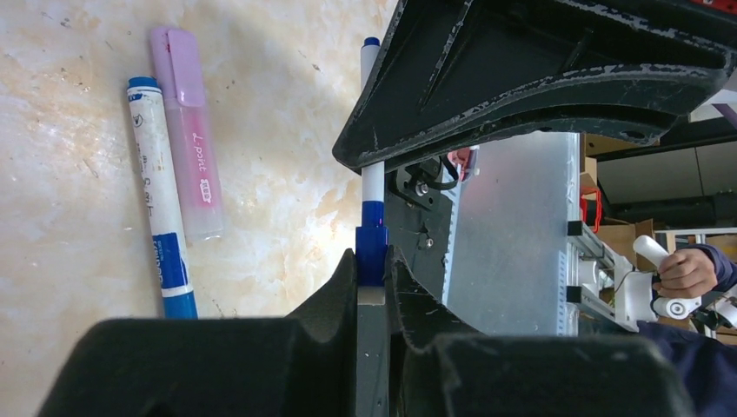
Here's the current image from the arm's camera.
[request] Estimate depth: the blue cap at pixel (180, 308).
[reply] 7.6 inches
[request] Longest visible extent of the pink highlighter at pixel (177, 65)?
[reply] 4.5 inches
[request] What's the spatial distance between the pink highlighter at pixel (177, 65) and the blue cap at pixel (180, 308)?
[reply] 5.0 inches
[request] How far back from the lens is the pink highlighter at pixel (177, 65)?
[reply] 7.8 inches
